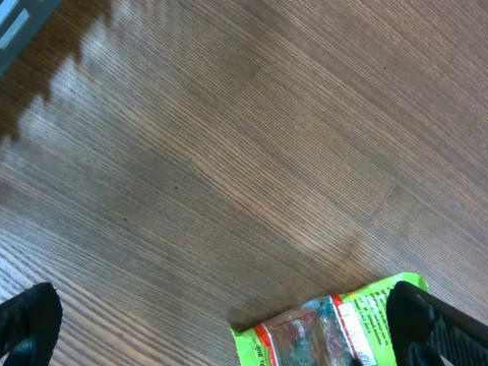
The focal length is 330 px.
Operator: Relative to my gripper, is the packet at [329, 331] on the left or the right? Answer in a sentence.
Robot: To center on the packet at [329, 331], the arm must translate right.
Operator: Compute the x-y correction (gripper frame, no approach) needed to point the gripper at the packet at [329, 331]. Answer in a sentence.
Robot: The in-plane displacement from the gripper axis to the packet at [329, 331] amounts to 86 mm right and 156 mm down.
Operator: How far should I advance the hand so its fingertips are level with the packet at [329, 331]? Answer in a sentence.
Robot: The packet at [329, 331] lies ahead of the gripper tips, along the gripper axis, by 119 mm.
